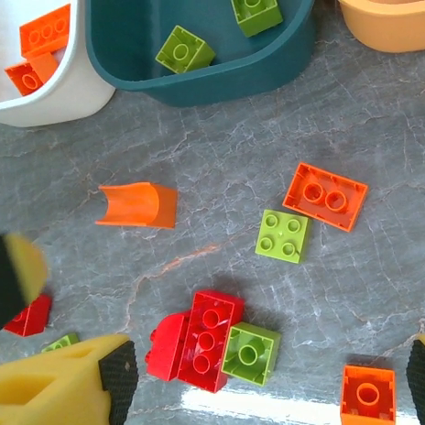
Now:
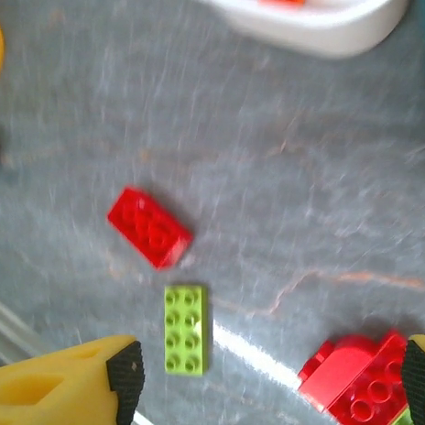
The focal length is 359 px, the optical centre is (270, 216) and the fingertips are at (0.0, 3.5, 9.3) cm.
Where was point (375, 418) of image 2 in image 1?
[211, 365]
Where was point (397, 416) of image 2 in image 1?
[223, 354]
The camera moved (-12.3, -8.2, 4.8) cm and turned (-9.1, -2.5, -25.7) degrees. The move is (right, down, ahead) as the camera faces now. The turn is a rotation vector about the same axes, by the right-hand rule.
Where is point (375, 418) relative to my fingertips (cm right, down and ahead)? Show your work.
Match in image 1: (211, 365)
Lens distortion: small
With the camera's turn undone = (211, 365) rotated by (9.1, 2.5, 25.7) degrees = (185, 268)
Parallax in x = 185 − 375 = -190 px
Pixels from centre = 185 − 270 = -85 px
Depth = (focal length × move right − pixels from centre × move ahead) ÷ parallax = (359 × (-12.3) − (-85) × 4.8) ÷ (-190) = (-4415.7 − (-408)) ÷ (-190) = -4007.7 ÷ (-190) = 21.1 cm
Right of the camera = (x − centre x) × depth ÷ focal length = (375 − 270) × 21.1 ÷ 359 = 6.2 cm
Down from the camera = (y − centre y) × depth ÷ focal length = (418 − 216) × 21.1 ÷ 359 = 11.9 cm
From the fingertips = (right, down, depth) − fingertips = (6.2, 11.9, 21.1) − (0.0, 3.5, 9.3) = (6.2, 8.4, 11.8) cm
Between the fingers? no
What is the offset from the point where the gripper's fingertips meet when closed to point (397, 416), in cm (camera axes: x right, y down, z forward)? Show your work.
Match in image 1: (223, 354)
Lens distortion: small
With the camera's turn undone = (223, 354) rotated by (9.1, 2.5, 25.7) degrees = (200, 264)
Parallax in x = 200 − 397 = -197 px
Pixels from centre = 200 − 270 = -70 px
Depth = (focal length × move right − pixels from centre × move ahead) ÷ parallax = (359 × (-12.3) − (-70) × 4.8) ÷ (-197) = (-4415.7 − (-336)) ÷ (-197) = -4079.7 ÷ (-197) = 20.7 cm
Right of the camera = (x − centre x) × depth ÷ focal length = (397 − 270) × 20.7 ÷ 359 = 7.3 cm
Down from the camera = (y − centre y) × depth ÷ focal length = (416 − 216) × 20.7 ÷ 359 = 11.5 cm
From the fingertips = (right, down, depth) − fingertips = (7.3, 11.5, 20.7) − (0.0, 3.5, 9.3) = (7.3, 8.0, 11.4) cm
Between the fingers? no
